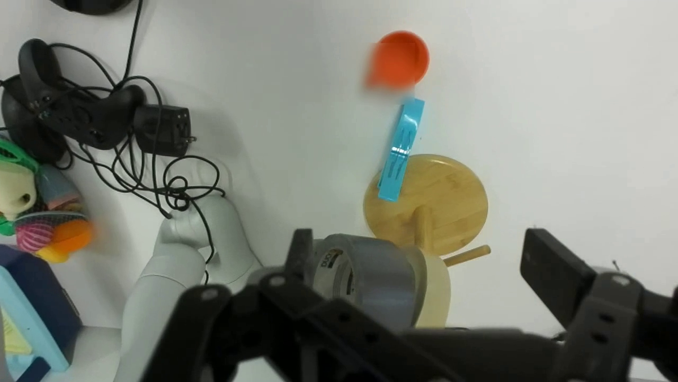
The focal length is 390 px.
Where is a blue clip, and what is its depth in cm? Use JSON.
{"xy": [389, 184], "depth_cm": 45.2}
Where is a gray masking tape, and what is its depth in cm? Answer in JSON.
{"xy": [358, 271], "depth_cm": 29.7}
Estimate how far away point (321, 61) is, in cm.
45.5
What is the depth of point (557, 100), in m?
0.435
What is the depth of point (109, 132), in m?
0.514
